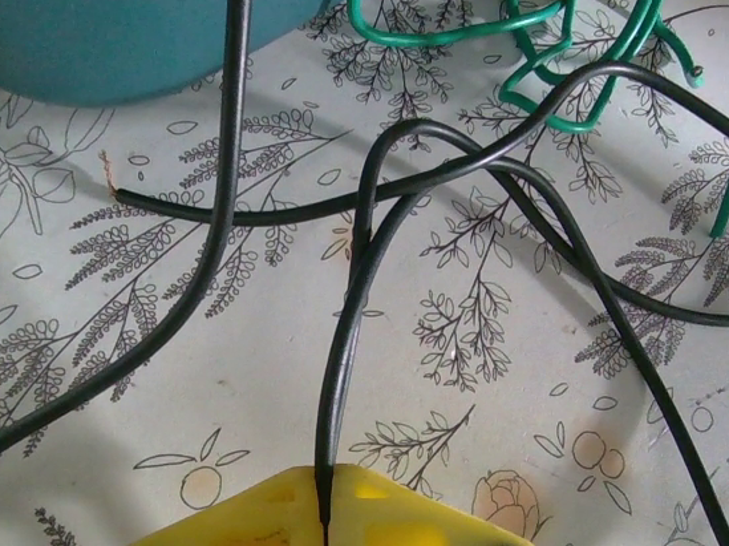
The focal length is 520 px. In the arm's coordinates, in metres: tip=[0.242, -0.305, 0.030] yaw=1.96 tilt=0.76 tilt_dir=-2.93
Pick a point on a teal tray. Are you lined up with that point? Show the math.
Teal tray: at (88, 40)
Spot straight below the gripper: (315, 490)
Gap right in the picture ≈ -0.046 m
Gap up in the picture ≈ 0.080 m
Picture right, in the arm's axes = (cos(yaw), sin(yaw)) = (cos(1.96), sin(1.96)) = (-0.379, 0.925)
Picture up, in the arm's axes = (-sin(yaw), cos(yaw)) = (-0.925, -0.379)
Move = gap right × picture right + gap up × picture up = -0.046 × (-0.379, 0.925) + 0.080 × (-0.925, -0.379) = (-0.057, -0.073) m
Target = tip + move = (0.242, -0.305) + (-0.057, -0.073) = (0.185, -0.378) m
Distance to move = √((-0.057)² + (-0.073)²) = 0.093 m
Lined up (within 0.02 m)? 0.093 ≥ 0.02, so no
